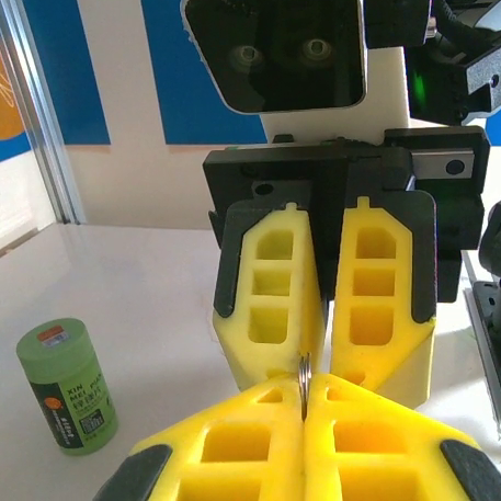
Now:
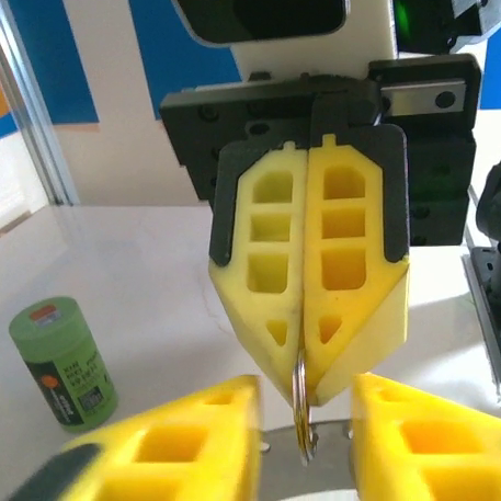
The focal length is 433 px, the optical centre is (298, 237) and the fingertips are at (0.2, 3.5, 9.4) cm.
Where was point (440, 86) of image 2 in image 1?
[450, 154]
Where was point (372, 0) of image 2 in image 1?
[387, 76]
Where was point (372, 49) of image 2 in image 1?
[387, 119]
